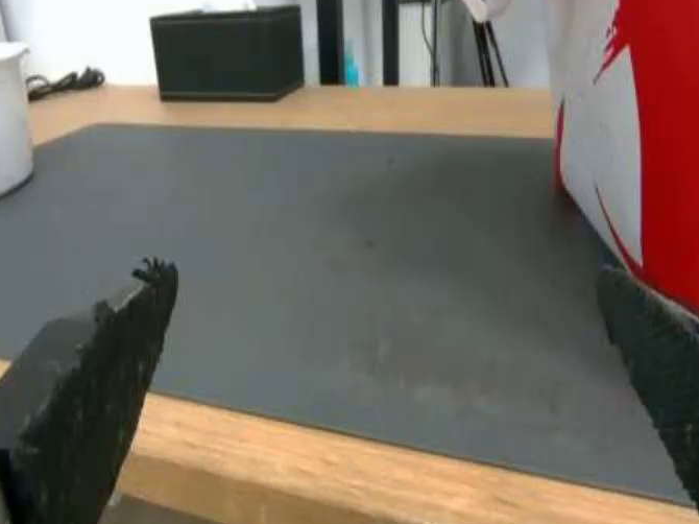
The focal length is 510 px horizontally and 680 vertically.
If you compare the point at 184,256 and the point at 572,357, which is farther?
the point at 184,256

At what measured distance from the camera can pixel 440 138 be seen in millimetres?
555

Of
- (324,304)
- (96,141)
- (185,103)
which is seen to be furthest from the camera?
(185,103)

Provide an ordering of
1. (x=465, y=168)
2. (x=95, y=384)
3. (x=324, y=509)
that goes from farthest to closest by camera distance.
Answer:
(x=465, y=168) → (x=324, y=509) → (x=95, y=384)

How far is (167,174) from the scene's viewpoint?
1.667ft

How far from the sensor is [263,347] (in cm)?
27.4

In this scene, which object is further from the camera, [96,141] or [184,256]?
[96,141]

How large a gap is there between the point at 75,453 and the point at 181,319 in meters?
0.226

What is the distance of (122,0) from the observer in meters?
0.925

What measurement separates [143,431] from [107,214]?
0.826 ft

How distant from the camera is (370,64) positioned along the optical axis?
1.493 m

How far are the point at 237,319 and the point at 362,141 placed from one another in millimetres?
306

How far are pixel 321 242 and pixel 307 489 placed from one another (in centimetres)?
18.3

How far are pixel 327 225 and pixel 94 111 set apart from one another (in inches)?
22.37

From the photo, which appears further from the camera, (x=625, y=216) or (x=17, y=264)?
(x=17, y=264)

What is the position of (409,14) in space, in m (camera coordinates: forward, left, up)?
(1.860, -0.220, 0.678)

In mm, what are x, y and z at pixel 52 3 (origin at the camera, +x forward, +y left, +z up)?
(969, 566, 370)

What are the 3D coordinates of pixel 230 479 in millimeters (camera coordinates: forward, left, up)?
(211, 50, -68)

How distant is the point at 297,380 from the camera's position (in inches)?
9.85

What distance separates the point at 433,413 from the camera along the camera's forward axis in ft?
0.743

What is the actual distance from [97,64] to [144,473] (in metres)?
0.926

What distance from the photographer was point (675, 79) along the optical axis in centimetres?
19.7

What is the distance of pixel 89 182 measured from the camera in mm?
504
